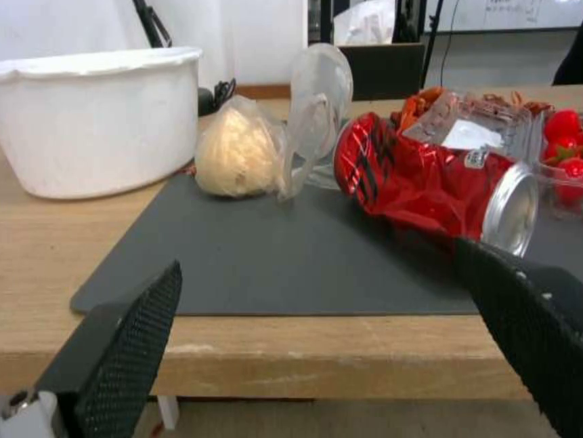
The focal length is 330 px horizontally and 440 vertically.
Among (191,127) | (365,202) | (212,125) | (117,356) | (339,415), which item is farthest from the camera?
(339,415)

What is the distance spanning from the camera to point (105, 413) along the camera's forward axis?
0.072m

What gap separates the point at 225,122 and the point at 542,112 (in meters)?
0.371

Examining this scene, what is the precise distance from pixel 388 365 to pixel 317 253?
0.087m

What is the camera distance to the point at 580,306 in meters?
0.075

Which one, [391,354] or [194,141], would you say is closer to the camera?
[391,354]

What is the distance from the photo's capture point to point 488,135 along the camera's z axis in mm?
378

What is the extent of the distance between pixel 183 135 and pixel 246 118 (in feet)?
0.337

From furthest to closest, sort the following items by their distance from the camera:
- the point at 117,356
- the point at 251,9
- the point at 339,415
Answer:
1. the point at 339,415
2. the point at 251,9
3. the point at 117,356

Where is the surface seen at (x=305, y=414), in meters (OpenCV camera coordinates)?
(0.044, 0.480, 1.062)

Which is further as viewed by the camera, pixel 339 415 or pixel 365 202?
pixel 339 415

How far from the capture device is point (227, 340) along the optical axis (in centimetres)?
18.5

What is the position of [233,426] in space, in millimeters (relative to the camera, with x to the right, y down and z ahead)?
(-188, 499, 1037)

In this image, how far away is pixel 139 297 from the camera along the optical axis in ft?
0.296

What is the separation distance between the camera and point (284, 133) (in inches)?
12.72

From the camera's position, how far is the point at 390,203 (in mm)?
240

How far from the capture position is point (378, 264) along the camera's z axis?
0.229 metres

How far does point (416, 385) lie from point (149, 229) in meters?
0.226

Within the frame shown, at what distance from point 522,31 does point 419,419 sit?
2.398 metres

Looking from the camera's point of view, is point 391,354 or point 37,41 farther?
point 37,41

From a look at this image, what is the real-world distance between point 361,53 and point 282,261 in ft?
1.622

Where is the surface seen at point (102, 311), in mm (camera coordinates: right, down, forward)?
(-50, 18, 85)

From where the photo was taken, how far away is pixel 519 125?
15.30 inches
